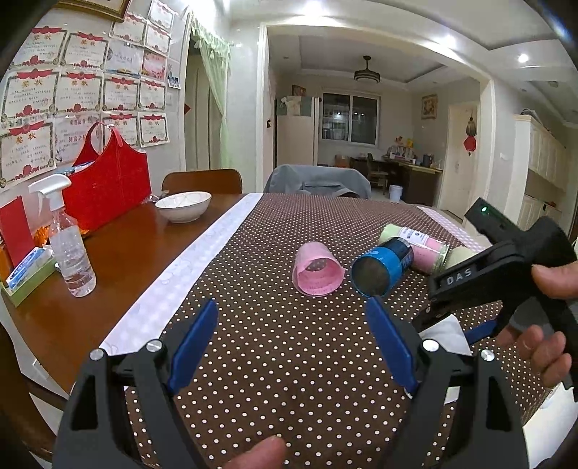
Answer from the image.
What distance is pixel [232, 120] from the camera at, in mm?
approx. 2086 mm
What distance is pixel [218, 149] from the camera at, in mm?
approx. 2175 mm
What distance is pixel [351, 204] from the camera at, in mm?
approx. 741 mm
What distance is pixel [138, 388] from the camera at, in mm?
approx. 45 mm
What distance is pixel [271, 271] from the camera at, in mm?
approx. 366 mm
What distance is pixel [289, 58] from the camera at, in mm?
approx. 2952 mm
